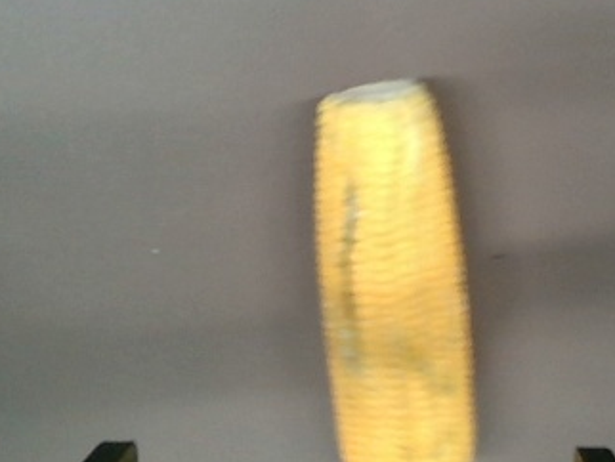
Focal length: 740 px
farthest of the point at [394, 443] and the point at [35, 405] ... The point at [35, 405].
depth reading for the point at [46, 147] ... 28.7 centimeters.
range to the point at [528, 327] ... 27.8 centimeters.
the point at [84, 241] distance from lens ... 29.8 centimeters.
the point at [69, 159] camera range ... 28.7 centimeters.
the point at [86, 88] observed depth ... 27.5 centimeters.
